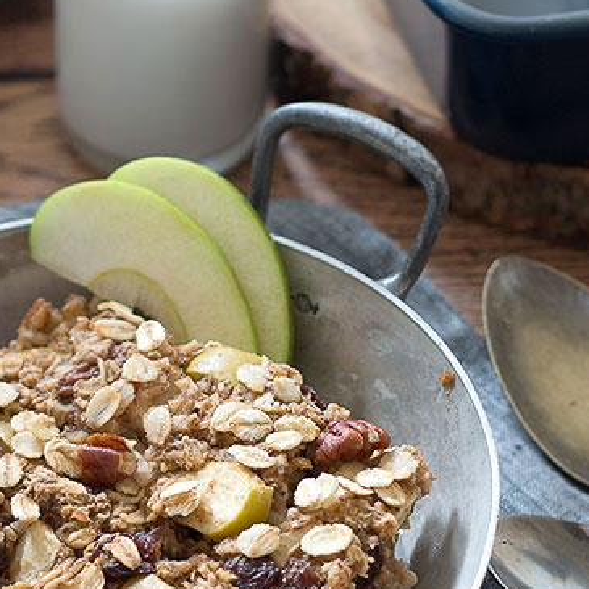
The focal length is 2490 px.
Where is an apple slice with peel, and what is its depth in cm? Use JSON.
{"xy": [142, 258], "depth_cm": 54.3}
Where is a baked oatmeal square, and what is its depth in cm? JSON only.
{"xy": [112, 543], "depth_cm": 48.8}
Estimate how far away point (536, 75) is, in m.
0.59
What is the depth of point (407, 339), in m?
0.54
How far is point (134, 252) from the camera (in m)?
0.54
